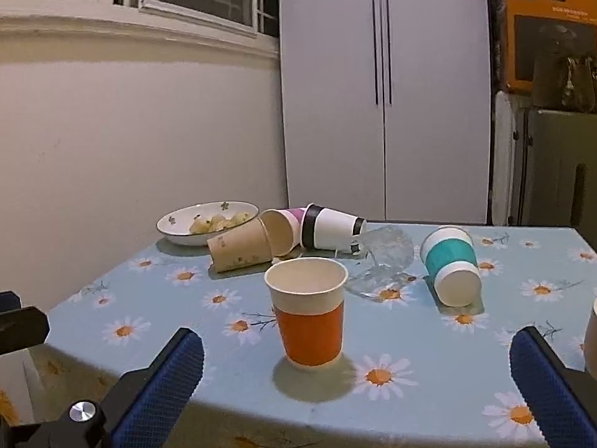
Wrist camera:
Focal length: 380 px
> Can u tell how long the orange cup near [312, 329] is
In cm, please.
Probably 10.4 cm.
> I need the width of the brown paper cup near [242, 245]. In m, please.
Best guess: 0.060 m.
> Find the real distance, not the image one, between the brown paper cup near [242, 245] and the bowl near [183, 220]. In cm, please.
My estimate is 28.5 cm.
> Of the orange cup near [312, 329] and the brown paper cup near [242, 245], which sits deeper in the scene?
The brown paper cup is the more distant one.
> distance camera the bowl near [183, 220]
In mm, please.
744 mm or so.
